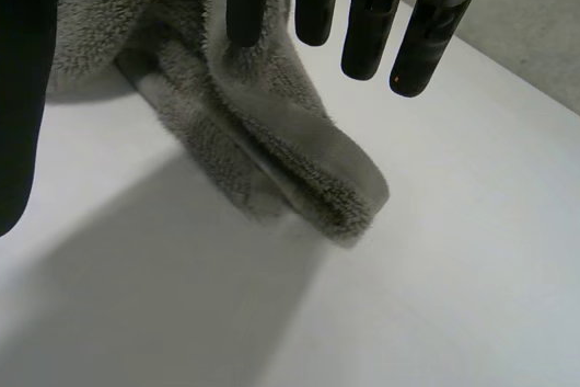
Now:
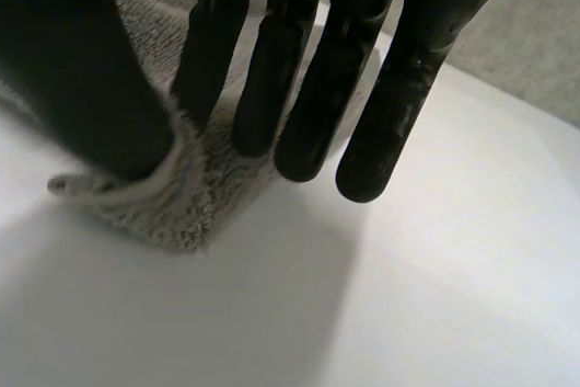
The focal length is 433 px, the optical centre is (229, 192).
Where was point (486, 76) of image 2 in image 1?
[579, 107]
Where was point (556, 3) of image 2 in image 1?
out of view
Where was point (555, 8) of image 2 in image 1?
out of view
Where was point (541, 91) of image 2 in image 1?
out of view
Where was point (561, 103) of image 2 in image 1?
out of view
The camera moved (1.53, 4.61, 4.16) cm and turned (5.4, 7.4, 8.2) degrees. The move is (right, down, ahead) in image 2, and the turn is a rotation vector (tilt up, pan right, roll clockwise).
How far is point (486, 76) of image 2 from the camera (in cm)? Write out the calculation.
In image 1: (579, 107)
Lens distortion: small
Without the rotation = (579, 107) rotated by (-5.4, -7.4, -8.2) degrees = (479, 114)
Shift in y = 114 - 76 = 38 px
Pixels from centre = 114 - 192 = -78 px
Depth = (focal length * move down - pixels from centre * move ahead) / shift = (433 * 4.61 - (-78) * 4.16) / 38 = (1996.13 - (-324.48)) / 38 = 2320.61 / 38 = 61.1 cm
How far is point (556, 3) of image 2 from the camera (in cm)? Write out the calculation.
In image 1: out of view, so can't triangulate
Estimated depth ~ 54.5 cm
